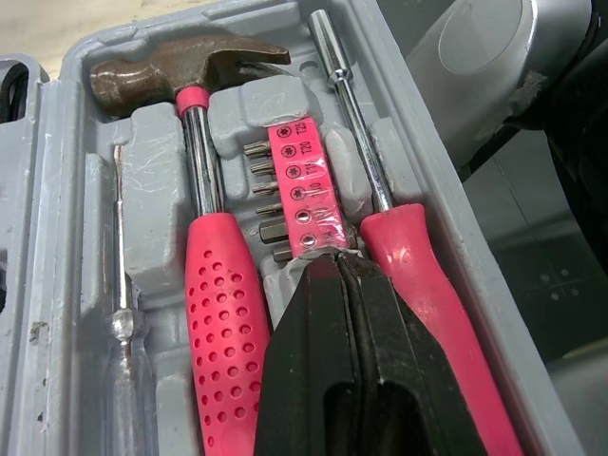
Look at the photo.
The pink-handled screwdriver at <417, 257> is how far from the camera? 10 cm
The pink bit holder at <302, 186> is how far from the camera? 11 cm
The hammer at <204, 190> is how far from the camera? 12 cm
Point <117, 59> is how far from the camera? 15 cm
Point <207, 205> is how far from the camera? 12 cm
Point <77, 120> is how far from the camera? 14 cm
